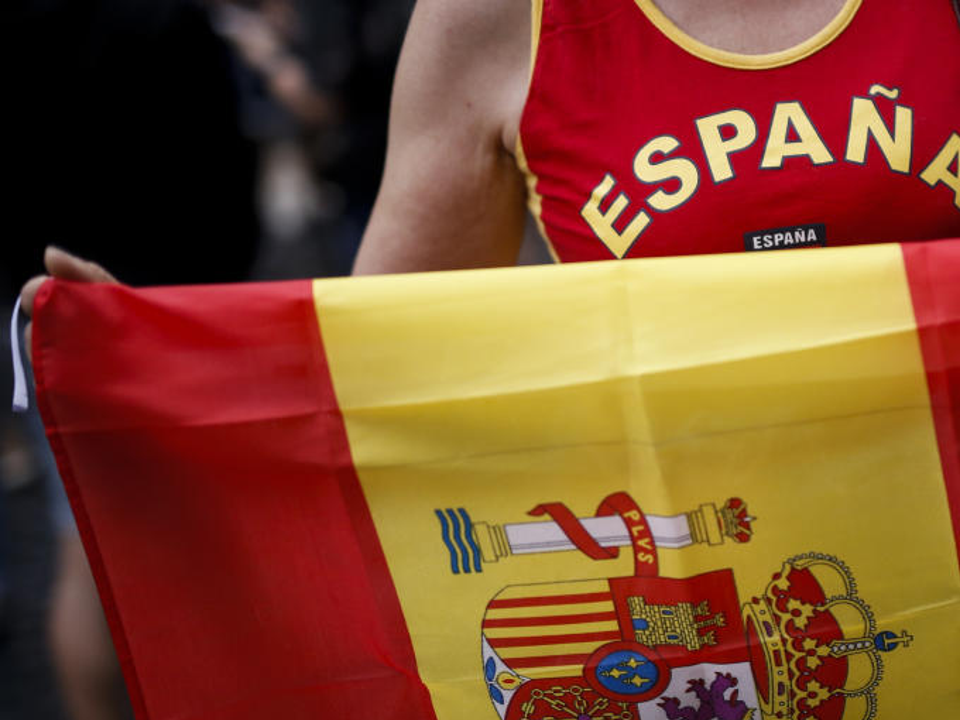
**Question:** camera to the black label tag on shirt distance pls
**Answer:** 1.47 m.

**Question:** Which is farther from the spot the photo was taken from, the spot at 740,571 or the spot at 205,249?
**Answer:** The spot at 205,249.

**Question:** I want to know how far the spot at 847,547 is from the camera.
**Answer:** 1.39 m.

